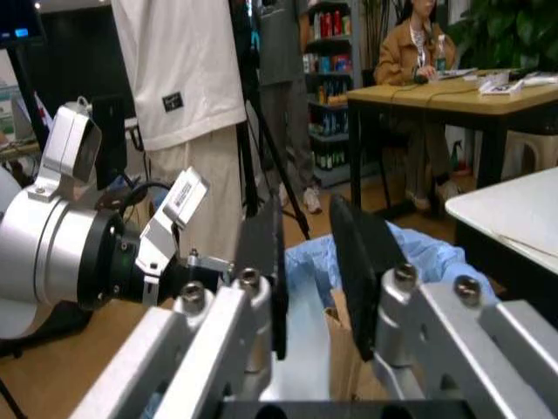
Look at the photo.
Input: Tell me the distance from the camera to the spot at (220, 71). Answer in meters.
Output: 0.72
Input: Please tell me the depth of the spot at (371, 50) as seen from the camera. Answer in meters.
Output: 3.42
Input: From where this photo was taken, how far away is the spot at (474, 35), in meters?
Output: 2.19
